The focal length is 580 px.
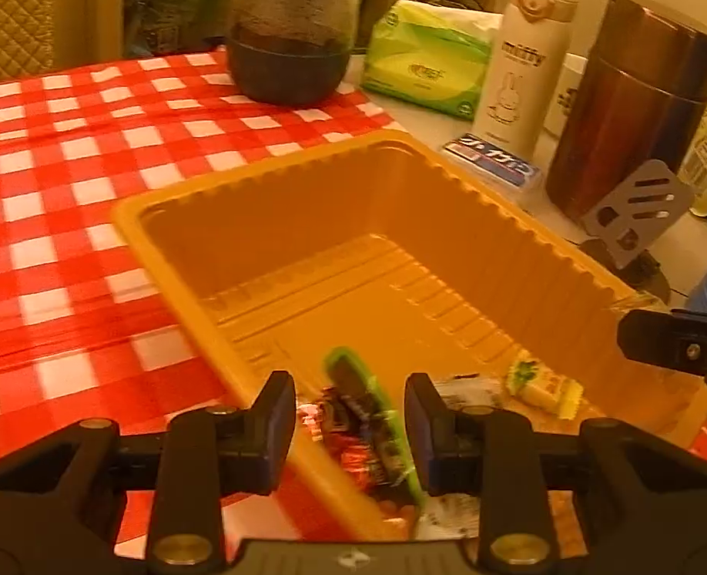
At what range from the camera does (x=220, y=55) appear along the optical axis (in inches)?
24.13

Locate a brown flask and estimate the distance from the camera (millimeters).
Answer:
[631,102], 397 millimeters

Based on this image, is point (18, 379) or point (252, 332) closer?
point (18, 379)

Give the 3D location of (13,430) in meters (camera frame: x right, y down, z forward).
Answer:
(-0.164, 0.072, 0.238)

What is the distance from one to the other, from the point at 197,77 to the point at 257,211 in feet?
0.999

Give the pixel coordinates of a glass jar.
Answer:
(289, 18)

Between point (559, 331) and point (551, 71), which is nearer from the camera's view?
point (559, 331)

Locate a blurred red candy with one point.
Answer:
(361,460)

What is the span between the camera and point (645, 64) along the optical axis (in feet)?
1.240

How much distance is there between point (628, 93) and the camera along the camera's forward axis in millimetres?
395

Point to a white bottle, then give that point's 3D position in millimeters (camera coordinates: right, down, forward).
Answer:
(528, 56), at (155, -200, 460)

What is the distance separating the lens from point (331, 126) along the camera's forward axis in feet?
1.688

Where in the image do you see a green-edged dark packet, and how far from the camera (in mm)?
(361,395), 251 mm

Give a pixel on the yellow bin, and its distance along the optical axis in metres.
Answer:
[289, 167], 0.332 metres

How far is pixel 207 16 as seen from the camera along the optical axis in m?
1.282

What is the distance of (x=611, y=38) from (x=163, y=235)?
1.192ft

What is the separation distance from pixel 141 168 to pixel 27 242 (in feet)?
0.377

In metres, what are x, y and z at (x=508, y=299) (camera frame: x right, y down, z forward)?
(0.095, 0.008, 0.346)

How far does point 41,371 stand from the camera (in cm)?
26.6

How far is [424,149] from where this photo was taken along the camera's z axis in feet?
1.239

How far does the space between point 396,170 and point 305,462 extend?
241mm

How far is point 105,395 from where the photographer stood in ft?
0.874

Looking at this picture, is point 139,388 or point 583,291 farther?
point 583,291
